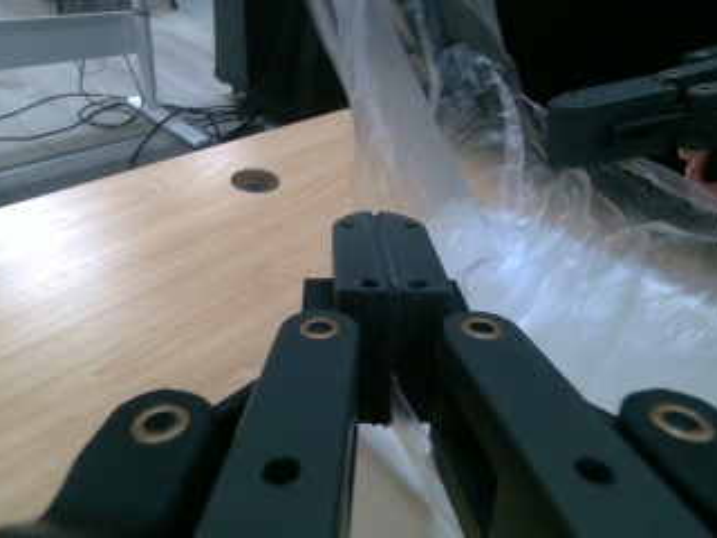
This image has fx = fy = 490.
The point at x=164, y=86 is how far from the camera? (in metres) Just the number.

2.15

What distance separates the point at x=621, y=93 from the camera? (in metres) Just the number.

0.17

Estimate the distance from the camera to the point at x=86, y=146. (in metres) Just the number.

1.67

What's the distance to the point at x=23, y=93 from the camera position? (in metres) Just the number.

1.91

